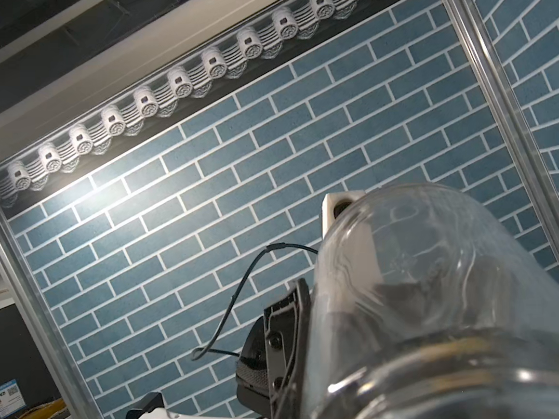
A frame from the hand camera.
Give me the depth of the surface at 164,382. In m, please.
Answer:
0.752 m.
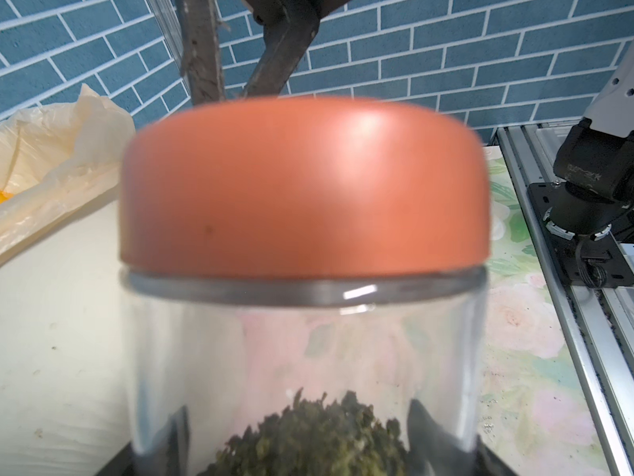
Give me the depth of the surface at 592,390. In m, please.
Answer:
0.280 m.
